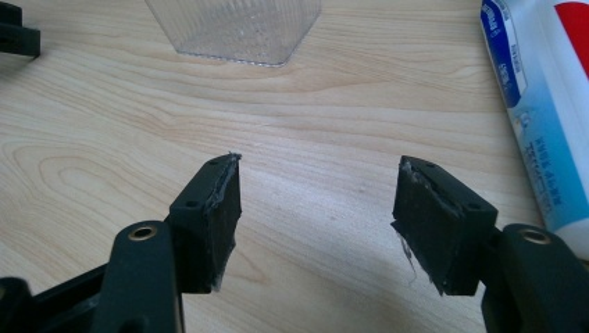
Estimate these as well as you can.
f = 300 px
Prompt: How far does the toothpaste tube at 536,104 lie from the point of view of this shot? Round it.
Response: Approximately 13 centimetres

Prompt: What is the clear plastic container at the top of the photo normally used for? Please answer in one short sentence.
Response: It is normally used for holding or storing items.

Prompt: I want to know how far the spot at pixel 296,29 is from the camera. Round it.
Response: Approximately 21 centimetres

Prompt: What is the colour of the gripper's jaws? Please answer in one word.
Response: Black

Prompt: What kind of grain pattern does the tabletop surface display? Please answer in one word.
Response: Wood

